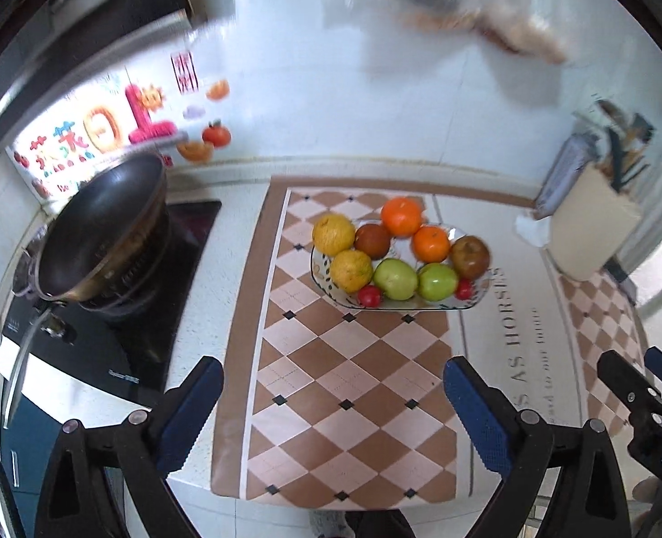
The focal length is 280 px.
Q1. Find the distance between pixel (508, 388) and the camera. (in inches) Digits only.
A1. 12.3

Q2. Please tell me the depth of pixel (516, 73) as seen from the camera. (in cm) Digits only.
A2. 31.1

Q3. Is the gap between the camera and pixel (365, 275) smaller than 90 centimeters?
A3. yep

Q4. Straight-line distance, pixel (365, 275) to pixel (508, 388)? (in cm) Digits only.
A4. 26.9

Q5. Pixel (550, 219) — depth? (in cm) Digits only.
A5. 44.0

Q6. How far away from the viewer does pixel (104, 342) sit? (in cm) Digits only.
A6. 35.1

